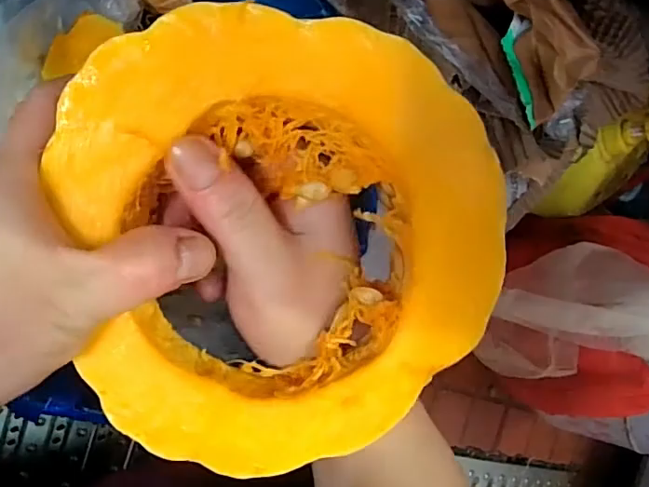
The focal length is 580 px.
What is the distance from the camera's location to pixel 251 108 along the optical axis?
180 millimetres

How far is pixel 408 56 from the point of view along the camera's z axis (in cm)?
16.9

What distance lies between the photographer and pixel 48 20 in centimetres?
28.8

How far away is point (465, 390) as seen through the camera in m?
0.890

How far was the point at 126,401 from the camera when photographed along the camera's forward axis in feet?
0.593

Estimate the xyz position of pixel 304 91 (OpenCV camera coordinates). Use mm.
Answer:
(-5, -45, 171)

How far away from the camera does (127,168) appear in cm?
16.9

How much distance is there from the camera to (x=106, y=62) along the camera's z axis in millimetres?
160

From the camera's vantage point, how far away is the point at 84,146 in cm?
16.5

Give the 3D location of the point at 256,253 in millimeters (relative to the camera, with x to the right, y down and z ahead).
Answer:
(-22, 3, 181)

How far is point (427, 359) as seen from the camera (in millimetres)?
186

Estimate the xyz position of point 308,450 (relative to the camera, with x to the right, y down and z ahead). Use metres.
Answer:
(-0.002, 0.070, 0.190)

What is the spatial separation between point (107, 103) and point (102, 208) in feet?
0.109

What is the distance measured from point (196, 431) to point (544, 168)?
36.7 cm
